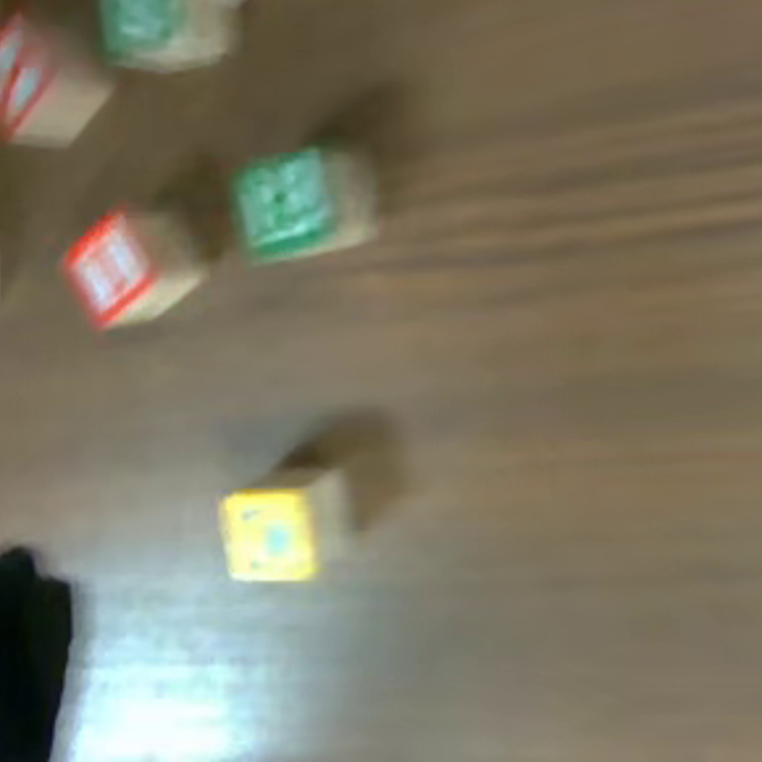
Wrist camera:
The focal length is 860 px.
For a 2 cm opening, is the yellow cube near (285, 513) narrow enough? no
